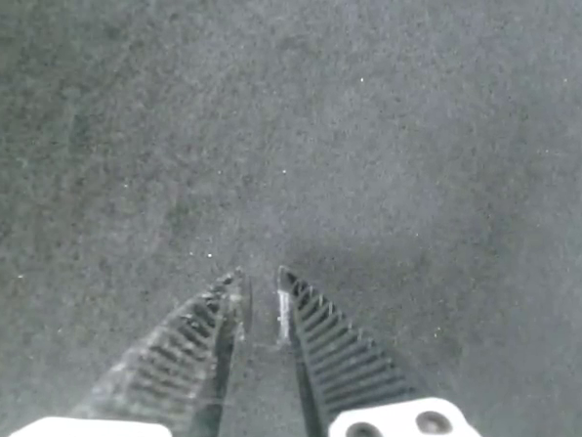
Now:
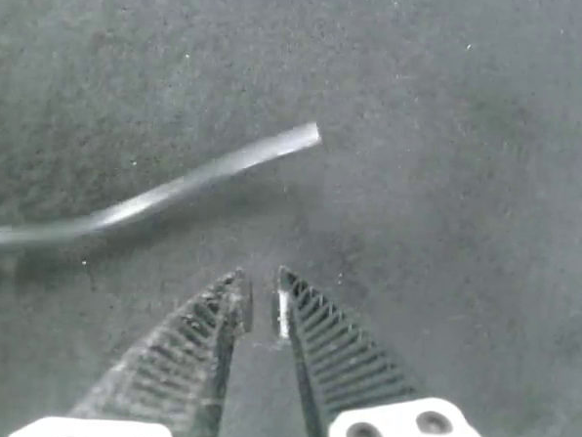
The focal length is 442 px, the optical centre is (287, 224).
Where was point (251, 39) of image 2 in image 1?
[424, 79]
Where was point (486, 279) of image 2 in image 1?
[570, 367]
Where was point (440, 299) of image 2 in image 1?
[524, 376]
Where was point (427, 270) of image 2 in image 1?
[520, 345]
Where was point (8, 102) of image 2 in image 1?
[184, 80]
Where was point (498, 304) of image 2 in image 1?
[573, 394]
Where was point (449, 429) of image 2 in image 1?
on the gripper
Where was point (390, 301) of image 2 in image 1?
[477, 366]
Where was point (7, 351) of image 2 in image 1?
[114, 322]
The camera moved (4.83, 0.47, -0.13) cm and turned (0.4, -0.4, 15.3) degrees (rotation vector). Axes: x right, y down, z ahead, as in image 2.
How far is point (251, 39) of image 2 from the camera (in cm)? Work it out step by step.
Same point in image 1: (424, 79)
Lens distortion: small
With the camera's turn undone = (424, 79) rotated by (-0.4, 0.4, -15.3) degrees = (384, 51)
Shift in x = 384 - 251 = 133 px
Pixels from centre = 384 - 287 = 97 px
Depth = (focal length * move right - pixels from centre * move ahead) / shift = (442 * 4.83 - 97 * (-0.13)) / 133 = (2134.86 - (-12.61)) / 133 = 2147.47 / 133 = 16.1 cm
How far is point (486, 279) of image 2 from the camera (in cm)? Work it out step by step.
Same point in image 1: (570, 367)
Lens distortion: small
With the camera's turn undone = (570, 367) rotated by (-0.4, 0.4, -15.3) degrees = (603, 290)
Shift in x = 603 - 486 = 117 px
Pixels from centre = 603 - 287 = 316 px
Depth = (focal length * move right - pixels from centre * move ahead) / shift = (442 * 4.83 - 316 * (-0.13)) / 117 = (2134.86 - (-41.08)) / 117 = 2175.94 / 117 = 18.6 cm
